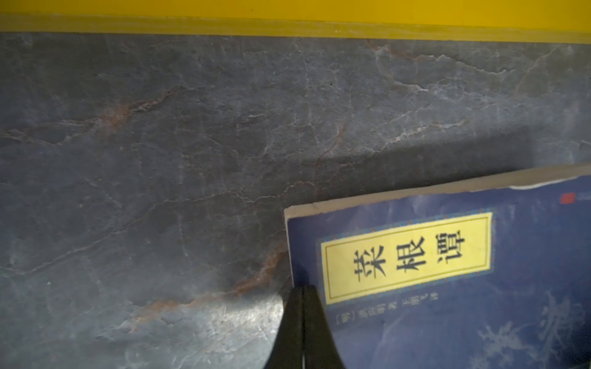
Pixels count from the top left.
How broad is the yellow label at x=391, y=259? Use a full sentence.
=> The width across the yellow label at x=391, y=259 works out to 30 mm.
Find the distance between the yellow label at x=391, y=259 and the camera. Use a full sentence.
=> In camera coordinates, the yellow label at x=391, y=259 has a depth of 102 mm.
